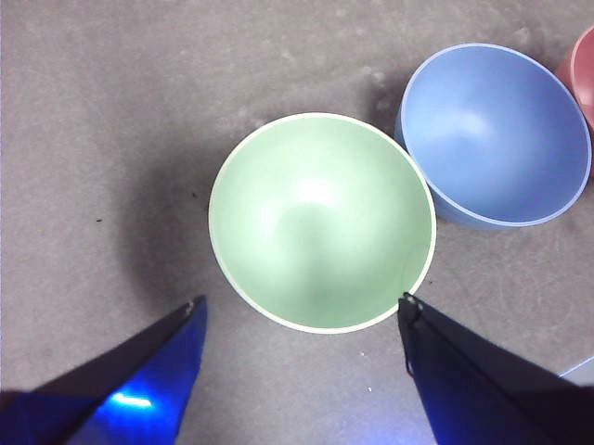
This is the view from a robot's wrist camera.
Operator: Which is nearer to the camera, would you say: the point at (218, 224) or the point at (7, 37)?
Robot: the point at (218, 224)
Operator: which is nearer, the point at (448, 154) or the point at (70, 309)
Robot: the point at (70, 309)
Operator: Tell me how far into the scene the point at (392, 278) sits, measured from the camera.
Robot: approximately 29.6 cm
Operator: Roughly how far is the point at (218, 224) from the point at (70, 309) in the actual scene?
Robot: approximately 13.7 cm
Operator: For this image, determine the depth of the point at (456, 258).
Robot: approximately 35.9 cm
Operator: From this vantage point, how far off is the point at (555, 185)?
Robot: approximately 32.2 cm
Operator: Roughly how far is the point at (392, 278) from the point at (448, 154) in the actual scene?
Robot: approximately 14.8 cm
